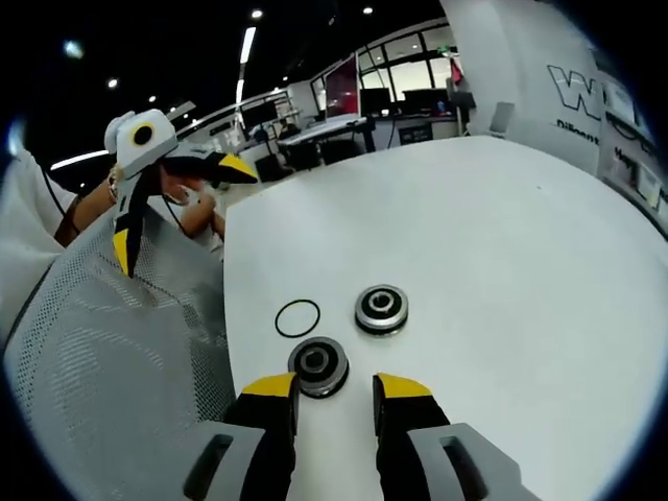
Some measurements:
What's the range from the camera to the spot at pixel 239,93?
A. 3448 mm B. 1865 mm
A
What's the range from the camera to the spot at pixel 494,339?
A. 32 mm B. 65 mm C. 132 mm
C
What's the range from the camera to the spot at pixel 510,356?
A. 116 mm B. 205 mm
A
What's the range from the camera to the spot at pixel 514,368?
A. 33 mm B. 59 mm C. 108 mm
C
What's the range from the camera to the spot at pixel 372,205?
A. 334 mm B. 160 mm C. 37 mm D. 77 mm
A
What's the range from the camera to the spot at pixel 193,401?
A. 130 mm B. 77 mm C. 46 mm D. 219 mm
A
